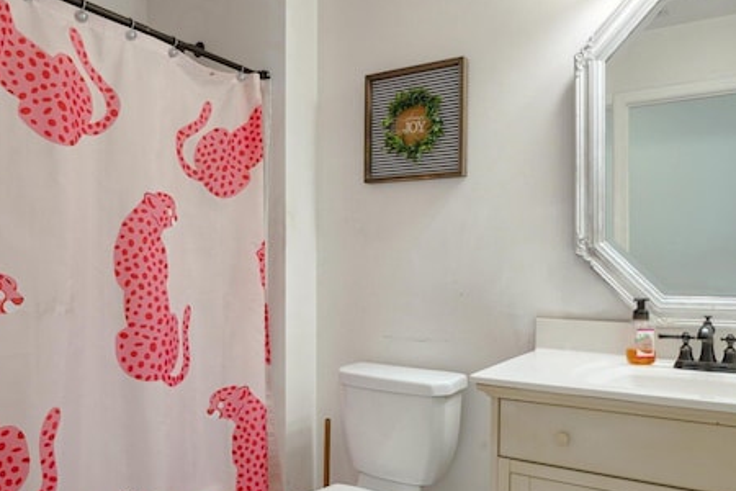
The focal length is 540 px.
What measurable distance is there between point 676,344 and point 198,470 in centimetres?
152

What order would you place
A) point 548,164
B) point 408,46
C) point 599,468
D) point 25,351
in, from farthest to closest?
point 408,46
point 548,164
point 25,351
point 599,468

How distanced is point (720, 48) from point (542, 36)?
1.67 feet

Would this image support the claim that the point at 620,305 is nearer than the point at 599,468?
No

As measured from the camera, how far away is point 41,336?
4.70 feet

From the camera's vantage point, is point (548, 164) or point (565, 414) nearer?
point (565, 414)

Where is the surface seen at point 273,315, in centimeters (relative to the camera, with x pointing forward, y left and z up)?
(207, 35, -26)

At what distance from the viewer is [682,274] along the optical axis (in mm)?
1478

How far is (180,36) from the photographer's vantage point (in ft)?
7.91

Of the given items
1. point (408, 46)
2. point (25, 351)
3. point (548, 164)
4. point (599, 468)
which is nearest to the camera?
point (599, 468)

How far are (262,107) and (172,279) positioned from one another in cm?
75

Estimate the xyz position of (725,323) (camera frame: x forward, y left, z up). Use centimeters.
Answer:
(141, -96, -21)

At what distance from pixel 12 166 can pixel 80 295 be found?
369 mm

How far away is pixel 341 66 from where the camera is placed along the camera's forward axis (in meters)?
2.17

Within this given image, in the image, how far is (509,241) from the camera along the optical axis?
1.76 m

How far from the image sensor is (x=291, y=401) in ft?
6.72

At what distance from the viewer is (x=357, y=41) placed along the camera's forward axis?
2127mm

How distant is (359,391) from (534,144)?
0.99 meters

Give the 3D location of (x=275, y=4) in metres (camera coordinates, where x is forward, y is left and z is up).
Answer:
(2.12, 0.35, 0.92)

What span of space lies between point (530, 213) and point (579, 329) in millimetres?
397

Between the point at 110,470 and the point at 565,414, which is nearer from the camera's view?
the point at 565,414

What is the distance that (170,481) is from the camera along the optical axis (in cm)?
170

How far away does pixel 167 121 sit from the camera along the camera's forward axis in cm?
175
